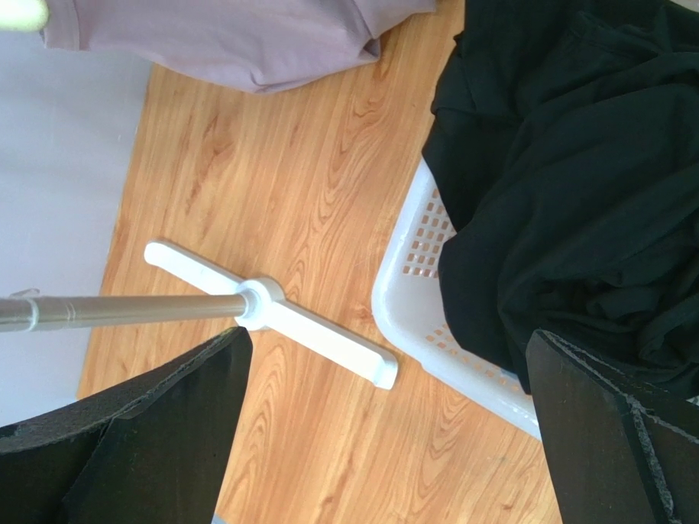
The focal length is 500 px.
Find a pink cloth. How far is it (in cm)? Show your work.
Position in the image: (250, 44)
Endpoints: (47, 46), (378, 46)
Size in the image = 378 - 47 = 331 px
True size ≈ 27.6 cm
Distance from the camera = focal length · true size / size in the image = 500 · 27.6 / 331 = 41.7 cm
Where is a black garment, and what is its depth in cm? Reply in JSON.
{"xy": [619, 155], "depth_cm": 26.5}
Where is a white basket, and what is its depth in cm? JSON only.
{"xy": [406, 299], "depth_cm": 39.1}
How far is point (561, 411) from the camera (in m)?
0.12
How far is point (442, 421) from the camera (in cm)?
47.6
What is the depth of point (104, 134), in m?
0.63
